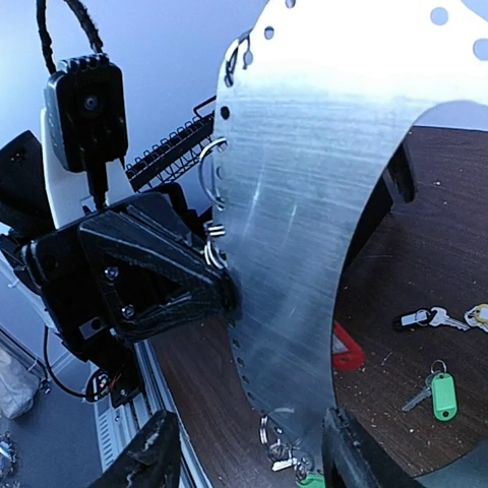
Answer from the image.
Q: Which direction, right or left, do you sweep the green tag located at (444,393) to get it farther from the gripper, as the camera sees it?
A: right
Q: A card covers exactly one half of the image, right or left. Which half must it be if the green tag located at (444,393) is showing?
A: left
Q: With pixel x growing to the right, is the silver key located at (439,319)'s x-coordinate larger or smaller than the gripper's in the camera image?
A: larger
